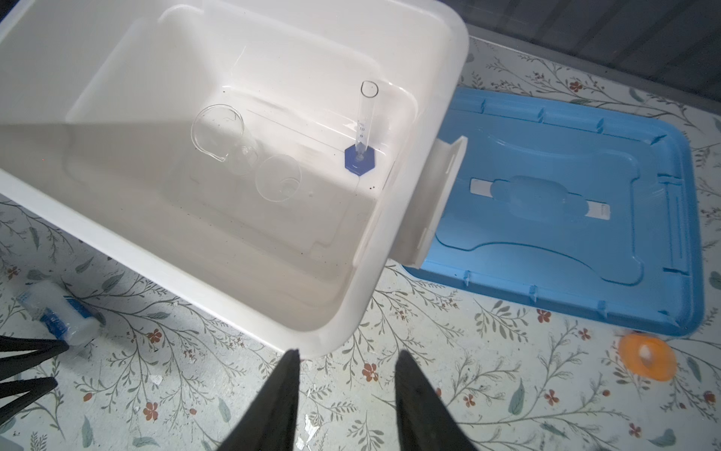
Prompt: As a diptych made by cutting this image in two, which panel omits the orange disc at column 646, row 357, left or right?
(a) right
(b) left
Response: b

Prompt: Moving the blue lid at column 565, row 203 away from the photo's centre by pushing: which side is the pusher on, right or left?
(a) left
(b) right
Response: a

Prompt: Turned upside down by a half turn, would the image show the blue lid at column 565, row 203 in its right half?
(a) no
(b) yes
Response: a

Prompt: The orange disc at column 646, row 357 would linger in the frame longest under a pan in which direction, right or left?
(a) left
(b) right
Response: b

